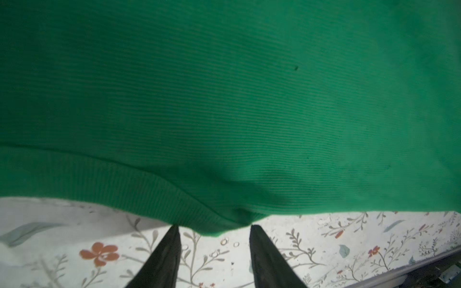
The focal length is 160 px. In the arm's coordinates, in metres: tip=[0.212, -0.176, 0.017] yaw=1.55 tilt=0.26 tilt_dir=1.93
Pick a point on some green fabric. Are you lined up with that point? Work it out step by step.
Green fabric: at (207, 115)
Spot straight below the gripper: (212, 222)
Error right in the picture ≈ -0.001 m
Error up in the picture ≈ 0.064 m
Picture right, in the arm's axes = (cos(yaw), sin(yaw)) = (cos(1.55), sin(1.55)) = (0.021, 1.000)
Picture up, in the arm's axes = (-sin(yaw), cos(yaw)) = (-1.000, 0.021)
Move = error right × picture right + error up × picture up = -0.001 × (0.021, 1.000) + 0.064 × (-1.000, 0.021) = (-0.064, 0.000) m
Target = tip + move = (0.212, -0.176) + (-0.064, 0.000) = (0.148, -0.176) m
Length of the move = √((-0.064)² + 0.000²) = 0.064 m
Lined up (within 0.02 m)? 0.064 ≥ 0.02, so no
